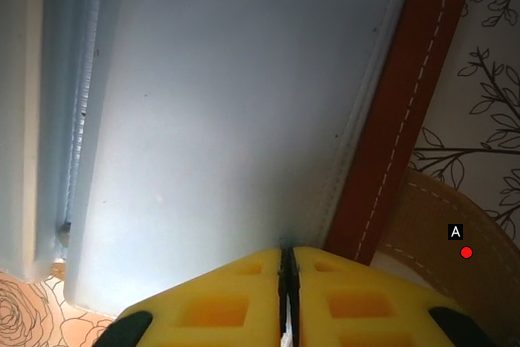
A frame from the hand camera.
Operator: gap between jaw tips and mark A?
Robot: 4.0 centimetres
